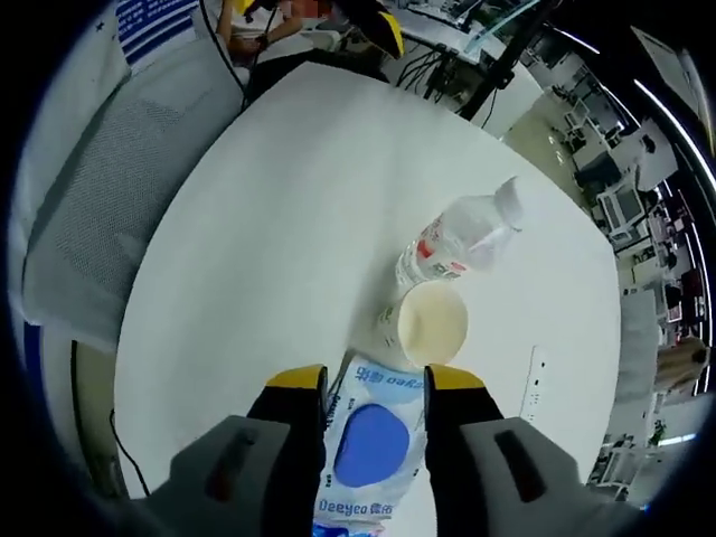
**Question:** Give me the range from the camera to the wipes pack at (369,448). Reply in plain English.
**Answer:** Depth: 7.4 inches.

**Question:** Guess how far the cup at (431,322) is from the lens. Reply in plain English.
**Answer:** 7.0 inches from the camera.

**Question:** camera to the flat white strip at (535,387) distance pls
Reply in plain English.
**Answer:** Estimated at 10.7 inches.

